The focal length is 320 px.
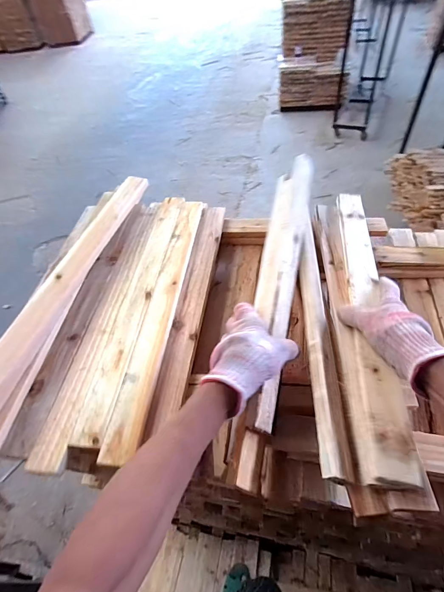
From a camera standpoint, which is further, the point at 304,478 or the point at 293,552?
the point at 293,552

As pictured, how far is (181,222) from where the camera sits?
0.62 metres

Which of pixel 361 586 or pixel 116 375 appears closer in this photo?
pixel 116 375

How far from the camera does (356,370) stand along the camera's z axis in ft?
1.27

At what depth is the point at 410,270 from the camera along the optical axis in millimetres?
555

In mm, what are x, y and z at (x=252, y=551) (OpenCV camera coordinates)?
(98, 825, 1041)

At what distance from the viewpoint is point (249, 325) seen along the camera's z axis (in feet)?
1.29

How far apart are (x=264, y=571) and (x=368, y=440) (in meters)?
0.99

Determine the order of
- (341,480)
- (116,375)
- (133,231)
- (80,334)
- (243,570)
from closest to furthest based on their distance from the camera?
(341,480) < (116,375) < (80,334) < (133,231) < (243,570)

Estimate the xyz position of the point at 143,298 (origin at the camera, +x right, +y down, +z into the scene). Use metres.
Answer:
(-0.125, 0.004, 0.511)

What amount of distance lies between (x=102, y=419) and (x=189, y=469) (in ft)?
0.50

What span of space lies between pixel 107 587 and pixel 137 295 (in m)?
0.36

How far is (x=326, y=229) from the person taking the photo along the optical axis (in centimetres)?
57.4

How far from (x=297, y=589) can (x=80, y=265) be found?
118.4 cm

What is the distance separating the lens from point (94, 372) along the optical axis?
43.5 cm

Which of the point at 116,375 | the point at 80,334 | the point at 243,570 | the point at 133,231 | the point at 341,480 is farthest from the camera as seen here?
the point at 243,570

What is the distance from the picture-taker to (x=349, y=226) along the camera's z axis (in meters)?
0.55

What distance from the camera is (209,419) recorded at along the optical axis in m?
0.31

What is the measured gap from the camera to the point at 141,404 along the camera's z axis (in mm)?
405

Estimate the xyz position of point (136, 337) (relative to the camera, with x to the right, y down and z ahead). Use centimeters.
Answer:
(-12.4, 6.1, 46.6)

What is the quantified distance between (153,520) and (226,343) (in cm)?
17.8

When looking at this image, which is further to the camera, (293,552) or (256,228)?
(293,552)

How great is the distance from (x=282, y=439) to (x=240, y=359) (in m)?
0.14
